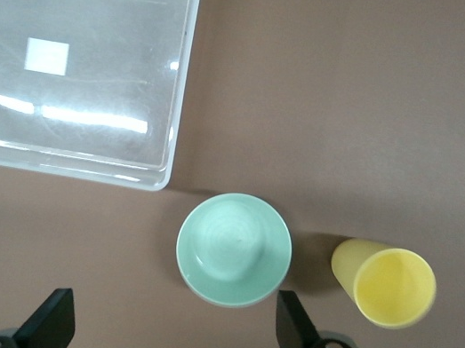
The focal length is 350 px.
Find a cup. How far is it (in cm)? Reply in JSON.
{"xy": [388, 280], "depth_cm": 37.1}
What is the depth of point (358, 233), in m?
0.403
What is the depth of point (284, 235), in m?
0.365
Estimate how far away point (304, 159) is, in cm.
39.5
